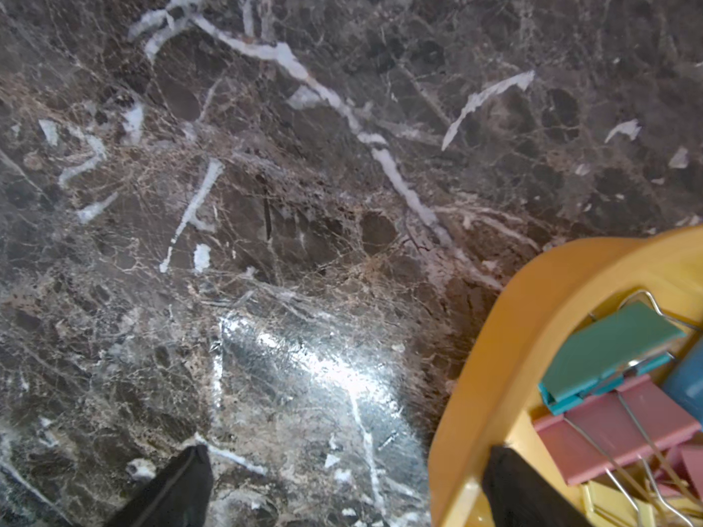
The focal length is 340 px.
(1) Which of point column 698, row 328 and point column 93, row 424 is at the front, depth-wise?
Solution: Point column 698, row 328, it seems.
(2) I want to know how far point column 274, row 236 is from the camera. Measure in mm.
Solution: Approximately 150 mm.
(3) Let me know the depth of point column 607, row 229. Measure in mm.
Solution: Close to 142 mm.
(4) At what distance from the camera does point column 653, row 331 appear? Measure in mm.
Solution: About 129 mm from the camera.
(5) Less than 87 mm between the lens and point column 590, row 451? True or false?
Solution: false
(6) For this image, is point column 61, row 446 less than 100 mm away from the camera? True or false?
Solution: false
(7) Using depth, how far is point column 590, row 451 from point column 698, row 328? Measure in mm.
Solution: approx 68 mm
